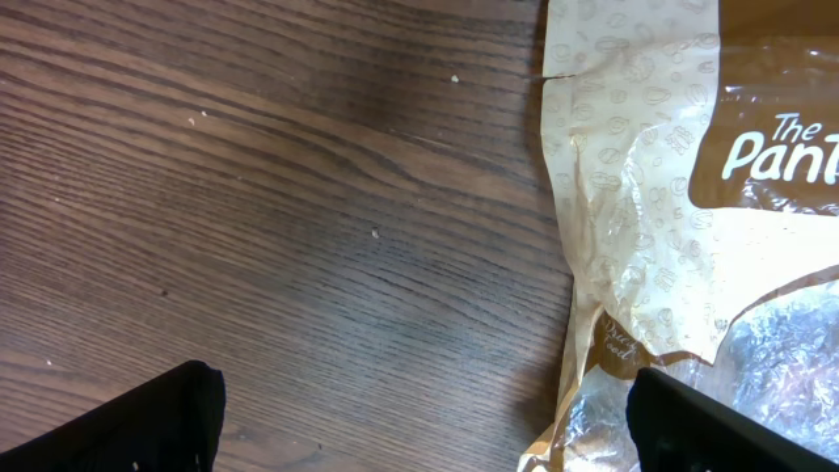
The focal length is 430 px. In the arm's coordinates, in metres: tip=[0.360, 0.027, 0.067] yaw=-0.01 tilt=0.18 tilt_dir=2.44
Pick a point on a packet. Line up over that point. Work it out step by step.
Packet: pixel (691, 125)
Spot straight below the gripper: (444, 259)
Error right in the picture ≈ 0.067 m
Error up in the picture ≈ 0.055 m
Picture right, in the arm's axes = (cos(yaw), sin(yaw)) = (cos(-0.01), sin(-0.01)) = (1.000, -0.010)
Picture up, in the arm's axes = (-sin(yaw), cos(yaw)) = (0.010, 1.000)
Move = error right × picture right + error up × picture up = 0.067 × (1.000, -0.010) + 0.055 × (0.010, 1.000) = (0.068, 0.054) m
New position = tip + move = (0.360, 0.027) + (0.068, 0.054) = (0.428, 0.081) m
Length of the move = √(0.068² + 0.054²) = 0.087 m
Lined up before the move (within 0.02 m)? 0.087 ≥ 0.02, so no
